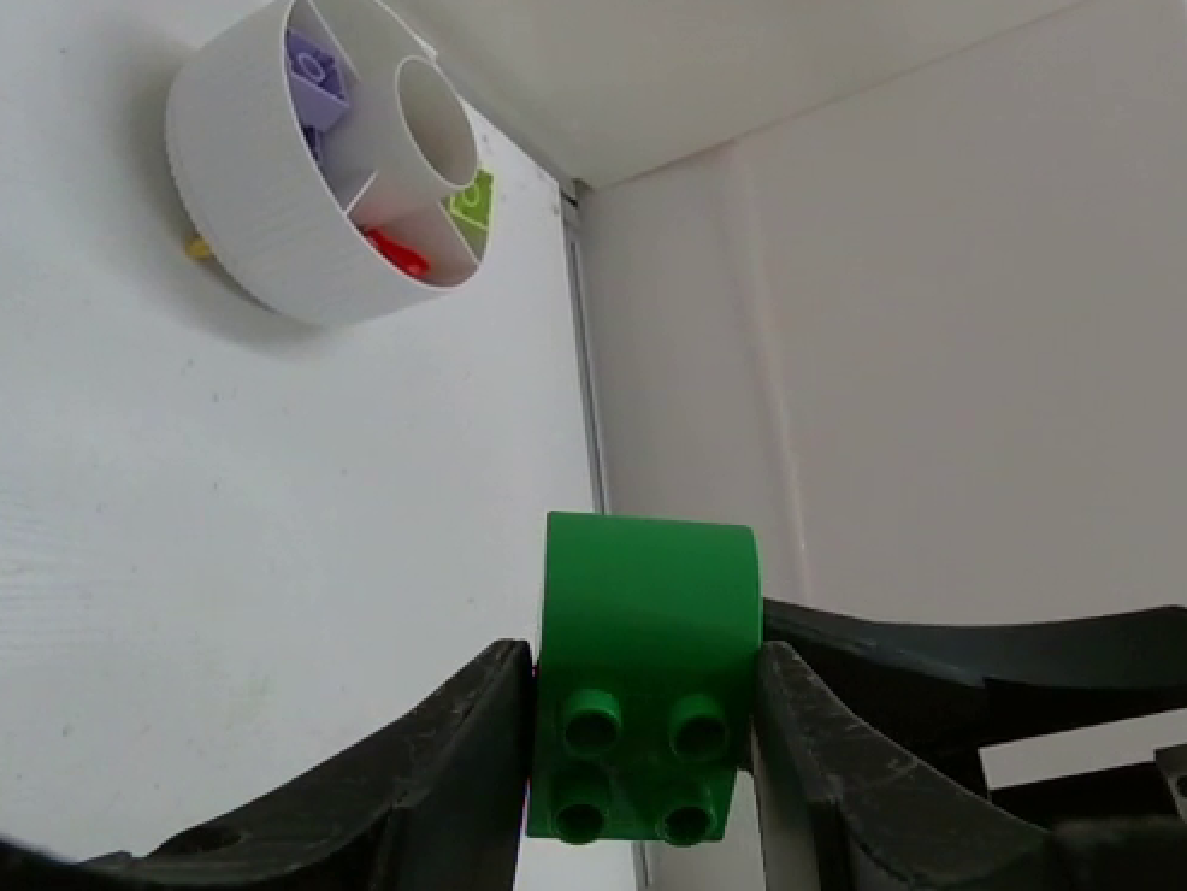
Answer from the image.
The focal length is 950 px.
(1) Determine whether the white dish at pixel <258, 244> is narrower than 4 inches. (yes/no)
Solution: no
